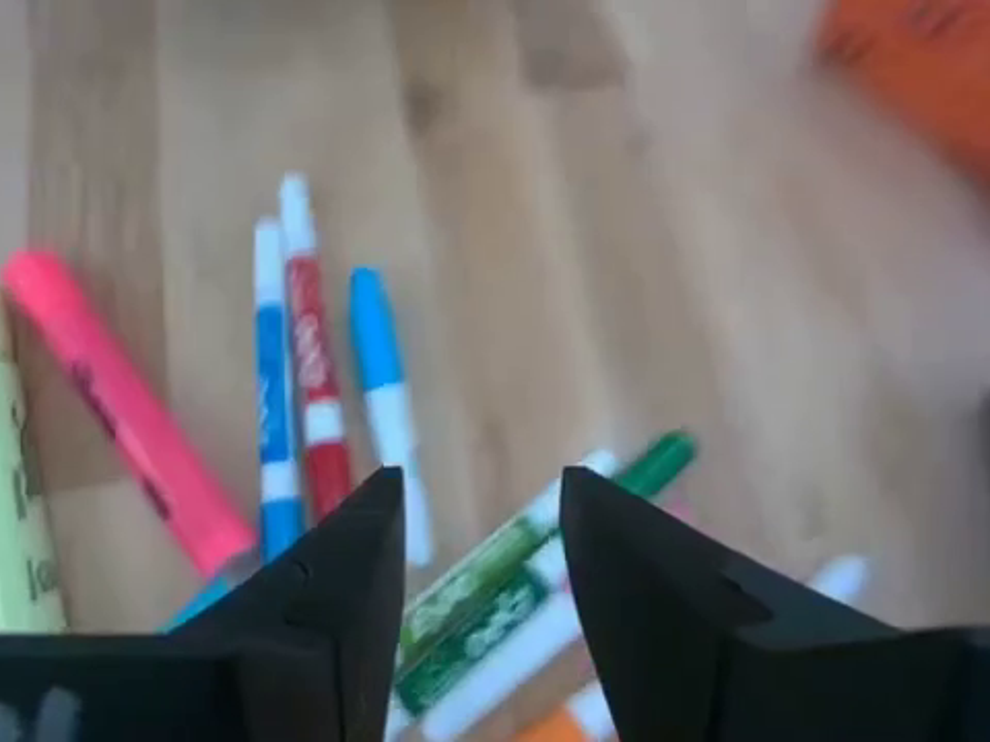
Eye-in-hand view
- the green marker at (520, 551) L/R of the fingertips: Right
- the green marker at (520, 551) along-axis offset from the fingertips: 57 millimetres
